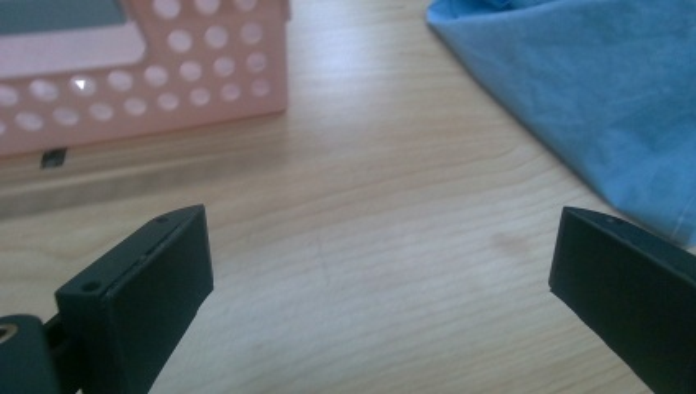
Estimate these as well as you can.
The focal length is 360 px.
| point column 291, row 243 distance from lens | 16.0 centimeters |
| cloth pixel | column 593, row 99 |
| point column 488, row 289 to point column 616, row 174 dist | 9.5 centimeters |
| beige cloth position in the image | not found |
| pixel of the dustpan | dustpan not found |
